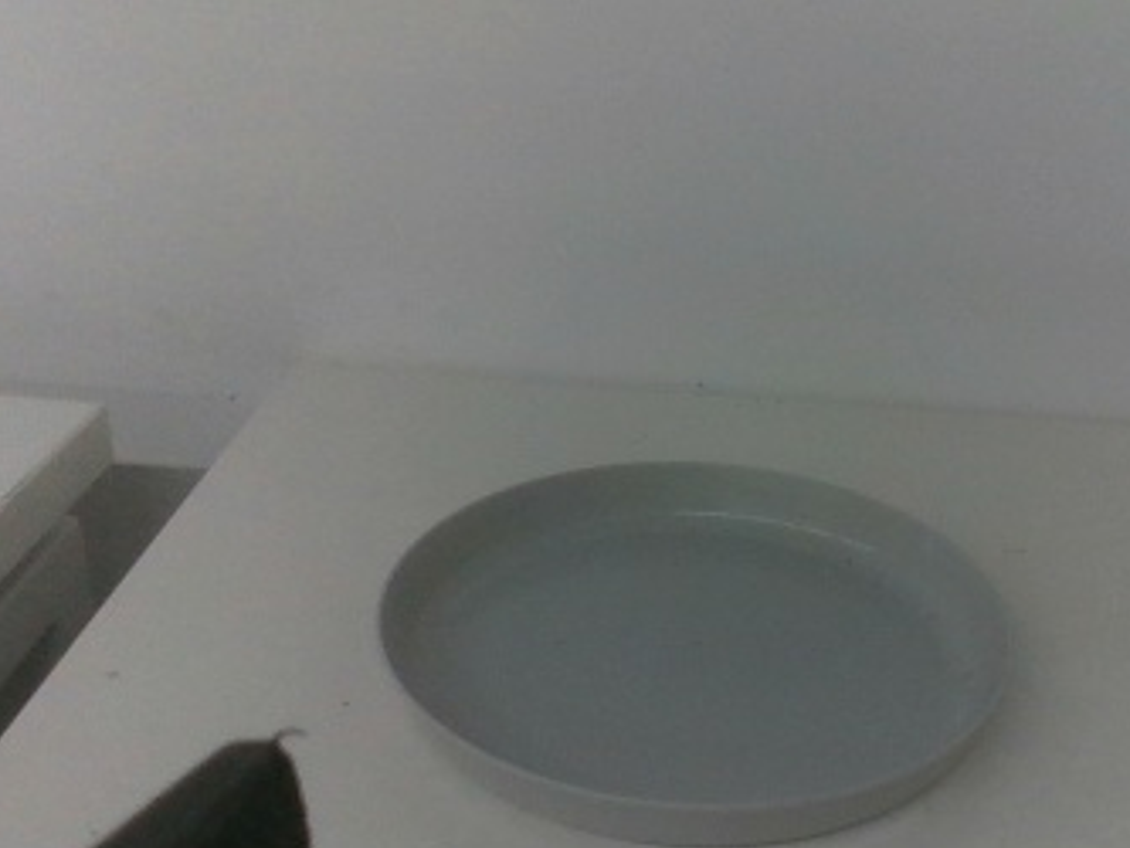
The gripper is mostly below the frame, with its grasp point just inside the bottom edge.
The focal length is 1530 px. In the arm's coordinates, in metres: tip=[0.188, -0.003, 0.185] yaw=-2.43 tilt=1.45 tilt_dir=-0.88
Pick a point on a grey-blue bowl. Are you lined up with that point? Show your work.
Grey-blue bowl: pixel (687, 649)
Spot straight below the gripper: below the image
Error right in the image ~ 0.003 m
Error up in the image ~ 0.289 m
Image right, in the arm's axes = (cos(yaw), sin(yaw)) = (cos(-2.43), sin(-2.43)) = (-0.757, -0.653)
Image up, in the arm's axes = (-sin(yaw), cos(yaw)) = (0.653, -0.757)
Move = error right * image right + error up * image up = 0.003 * (-0.757, -0.653) + 0.289 * (0.653, -0.757) = (0.186, -0.221) m
Goal = tip + move = (0.188, -0.003) + (0.186, -0.221) = (0.374, -0.224) m
Length of the move = sqrt(0.186**2 + (-0.221)**2) = 0.289 m
Lined up (within 0.02 m)? 0.289 >= 0.02, so no
